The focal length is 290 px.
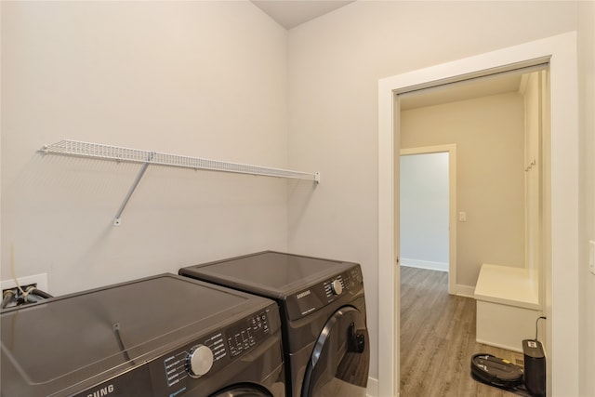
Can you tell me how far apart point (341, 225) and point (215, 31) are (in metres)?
1.45

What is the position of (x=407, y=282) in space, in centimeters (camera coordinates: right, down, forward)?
(175, 133, 455)

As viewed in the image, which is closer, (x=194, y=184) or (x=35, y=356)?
(x=35, y=356)

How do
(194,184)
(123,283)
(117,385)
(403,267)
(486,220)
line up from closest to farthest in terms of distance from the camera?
(117,385) → (123,283) → (194,184) → (486,220) → (403,267)

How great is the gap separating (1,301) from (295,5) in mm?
2188

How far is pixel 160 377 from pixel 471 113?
14.7ft

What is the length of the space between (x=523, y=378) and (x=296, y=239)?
1916 mm

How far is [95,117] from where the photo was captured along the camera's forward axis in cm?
119

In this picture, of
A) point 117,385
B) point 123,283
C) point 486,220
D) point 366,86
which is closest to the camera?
point 117,385

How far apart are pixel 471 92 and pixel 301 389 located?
3.95 metres

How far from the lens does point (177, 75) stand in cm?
150

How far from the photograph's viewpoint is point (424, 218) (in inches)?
212

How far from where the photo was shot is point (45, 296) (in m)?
0.99

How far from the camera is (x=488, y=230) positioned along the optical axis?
3.80 meters

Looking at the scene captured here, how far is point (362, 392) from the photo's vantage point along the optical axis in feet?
4.61

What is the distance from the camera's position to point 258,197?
2016 millimetres

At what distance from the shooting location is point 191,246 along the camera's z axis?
156 cm

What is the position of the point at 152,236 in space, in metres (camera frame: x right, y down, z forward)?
(-0.70, 0.18, 1.39)

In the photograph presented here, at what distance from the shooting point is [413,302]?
12.1 ft

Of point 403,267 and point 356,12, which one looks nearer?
point 356,12

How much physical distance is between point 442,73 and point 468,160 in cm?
278

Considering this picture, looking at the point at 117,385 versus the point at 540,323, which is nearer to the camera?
the point at 117,385

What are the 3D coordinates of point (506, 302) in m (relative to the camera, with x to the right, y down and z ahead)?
(1.89, 0.94, 2.61)
